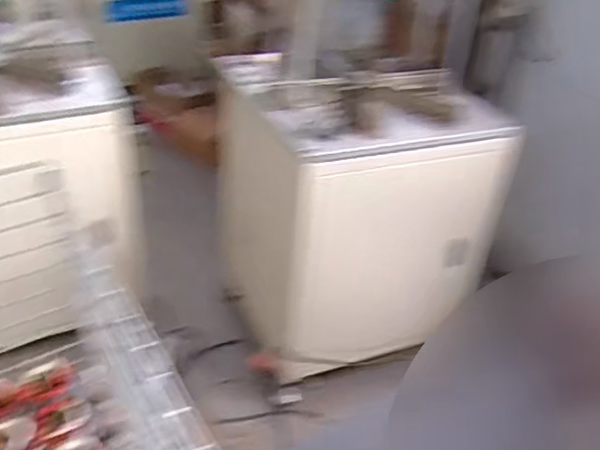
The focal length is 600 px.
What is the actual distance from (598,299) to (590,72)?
0.669 m

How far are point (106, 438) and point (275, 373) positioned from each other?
21.80 inches

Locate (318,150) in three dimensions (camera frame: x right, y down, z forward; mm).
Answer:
(37, -150, 1210)

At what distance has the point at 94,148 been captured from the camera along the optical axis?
1.374m

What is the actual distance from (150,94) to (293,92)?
1.512 meters

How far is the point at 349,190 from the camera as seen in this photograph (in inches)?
50.53

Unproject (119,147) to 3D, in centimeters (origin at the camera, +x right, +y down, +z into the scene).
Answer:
(-42.2, -18.2, 140.8)

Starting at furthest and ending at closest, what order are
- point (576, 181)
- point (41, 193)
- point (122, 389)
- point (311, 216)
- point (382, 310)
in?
point (576, 181) > point (382, 310) > point (311, 216) > point (122, 389) > point (41, 193)

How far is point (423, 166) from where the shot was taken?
4.469 feet

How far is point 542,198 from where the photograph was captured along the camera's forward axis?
192.4 cm

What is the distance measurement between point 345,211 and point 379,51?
522 mm

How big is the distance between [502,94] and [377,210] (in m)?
0.757

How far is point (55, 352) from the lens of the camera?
3.764 ft

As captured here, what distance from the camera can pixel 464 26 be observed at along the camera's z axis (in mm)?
1411

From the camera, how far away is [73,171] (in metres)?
1.364

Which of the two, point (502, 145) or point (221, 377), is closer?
point (502, 145)

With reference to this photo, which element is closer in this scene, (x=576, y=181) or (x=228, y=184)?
(x=228, y=184)

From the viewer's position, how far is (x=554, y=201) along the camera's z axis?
6.179ft

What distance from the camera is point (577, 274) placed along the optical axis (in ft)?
6.105

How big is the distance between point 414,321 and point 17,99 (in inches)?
43.07

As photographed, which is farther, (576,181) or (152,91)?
(152,91)

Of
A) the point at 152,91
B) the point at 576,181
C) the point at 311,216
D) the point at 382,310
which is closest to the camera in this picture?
the point at 311,216

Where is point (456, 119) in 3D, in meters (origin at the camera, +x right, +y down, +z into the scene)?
(0.349, -0.236, 1.331)
